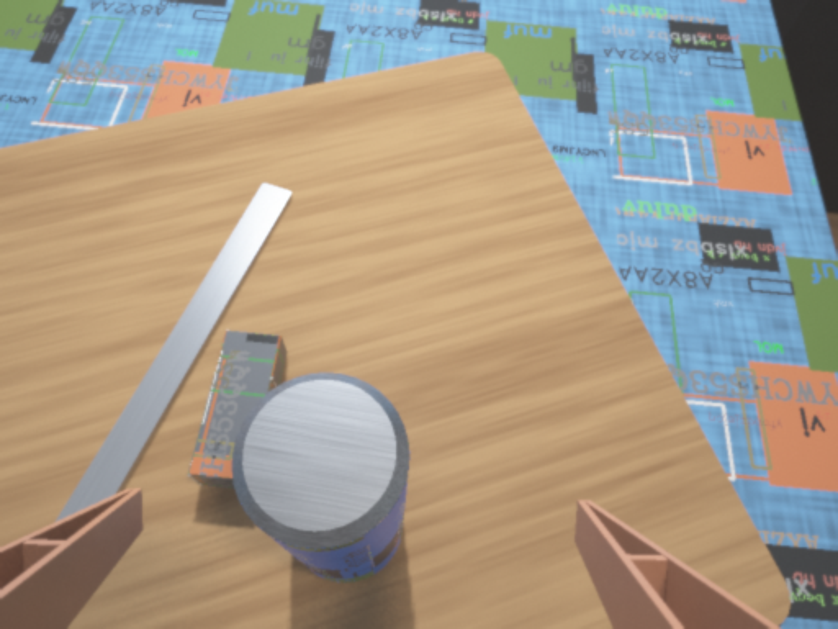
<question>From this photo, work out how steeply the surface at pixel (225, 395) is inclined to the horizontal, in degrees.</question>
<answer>0°</answer>
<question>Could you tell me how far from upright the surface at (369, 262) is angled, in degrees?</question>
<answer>90°</answer>
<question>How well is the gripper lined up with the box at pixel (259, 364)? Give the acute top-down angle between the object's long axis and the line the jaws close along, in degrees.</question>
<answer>86°</answer>
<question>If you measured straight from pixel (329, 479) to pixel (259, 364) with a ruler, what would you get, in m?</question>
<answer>0.15m</answer>
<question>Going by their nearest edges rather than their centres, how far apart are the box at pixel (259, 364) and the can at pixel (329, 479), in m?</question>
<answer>0.02m</answer>
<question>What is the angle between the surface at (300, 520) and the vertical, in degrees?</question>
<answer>89°</answer>
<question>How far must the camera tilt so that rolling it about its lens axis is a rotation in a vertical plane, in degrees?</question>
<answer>63°</answer>
